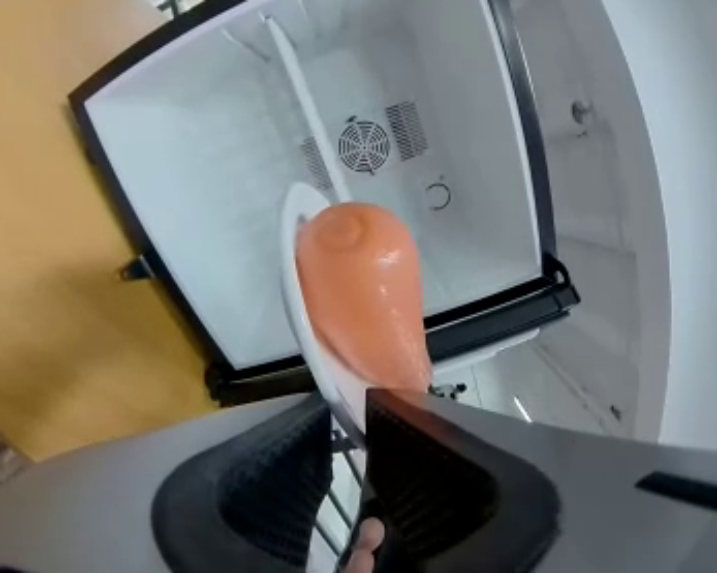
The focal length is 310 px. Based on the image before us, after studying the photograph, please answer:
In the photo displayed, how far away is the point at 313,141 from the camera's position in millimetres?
453

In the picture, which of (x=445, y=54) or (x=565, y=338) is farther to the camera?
(x=565, y=338)

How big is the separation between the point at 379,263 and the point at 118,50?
22.04 inches

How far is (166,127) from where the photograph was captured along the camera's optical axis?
1.151 feet

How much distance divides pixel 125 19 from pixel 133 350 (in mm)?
545

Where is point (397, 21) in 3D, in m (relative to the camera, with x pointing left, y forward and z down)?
(-0.062, 0.357, -0.383)

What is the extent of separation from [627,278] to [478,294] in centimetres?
344.7

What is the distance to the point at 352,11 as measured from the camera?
28.8 centimetres

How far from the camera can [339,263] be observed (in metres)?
0.110

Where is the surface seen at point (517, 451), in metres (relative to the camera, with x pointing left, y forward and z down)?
(-0.037, 0.068, 0.040)

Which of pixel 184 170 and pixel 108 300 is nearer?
pixel 108 300

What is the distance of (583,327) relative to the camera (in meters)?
3.698

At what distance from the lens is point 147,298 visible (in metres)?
0.341

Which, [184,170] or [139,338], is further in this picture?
[184,170]

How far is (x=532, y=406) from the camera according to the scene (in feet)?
17.249

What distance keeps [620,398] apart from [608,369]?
0.388 m

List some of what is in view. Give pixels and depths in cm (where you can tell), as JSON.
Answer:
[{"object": "plate", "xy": [296, 220]}, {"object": "sausage", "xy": [364, 282], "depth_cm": 11.1}]

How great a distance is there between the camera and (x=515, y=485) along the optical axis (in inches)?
2.23
